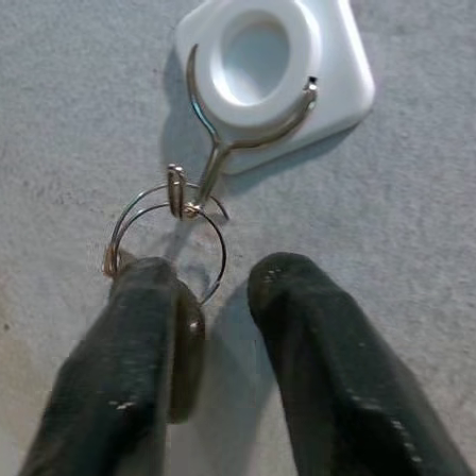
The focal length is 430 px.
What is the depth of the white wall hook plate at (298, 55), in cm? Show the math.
Real span ~ 3.5 cm
Edges: (202, 95), (358, 32)
Apparent span = sqrt((358 - 202)**2 + (95 - 32)**2) = 168 px
Depth = focal length * real span / apparent span = 430 * 3.5 / 168 = 9.0 cm
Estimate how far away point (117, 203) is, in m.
0.133
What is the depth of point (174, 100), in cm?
11.5
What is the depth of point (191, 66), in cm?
10.0
